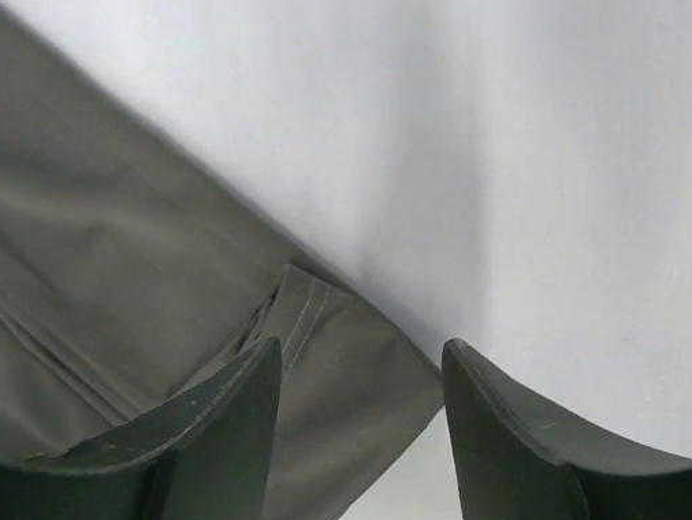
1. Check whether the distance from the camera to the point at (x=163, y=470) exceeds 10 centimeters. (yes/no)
No.
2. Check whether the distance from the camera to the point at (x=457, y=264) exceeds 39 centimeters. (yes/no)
No.
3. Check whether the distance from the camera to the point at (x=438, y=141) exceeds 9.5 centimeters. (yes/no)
Yes.
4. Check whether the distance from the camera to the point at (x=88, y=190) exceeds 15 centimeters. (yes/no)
Yes.
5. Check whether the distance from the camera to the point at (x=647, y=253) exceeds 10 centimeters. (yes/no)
Yes.
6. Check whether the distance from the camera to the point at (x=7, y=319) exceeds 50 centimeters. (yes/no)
No.
